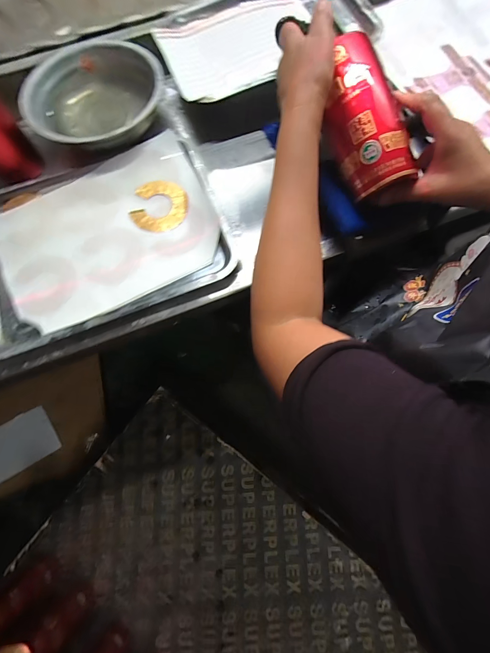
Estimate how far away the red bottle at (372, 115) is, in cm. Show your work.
Endpoints: (335, 37), (394, 183)
Real span: about 17.8 cm
Apparent span = sqrt((394 - 335)^2 + (183 - 37)^2) = 157 px
Focal length: about 290 px
Distance = focal length * real span / apparent span = 290 * 17.8 / 157 = 32.9 cm
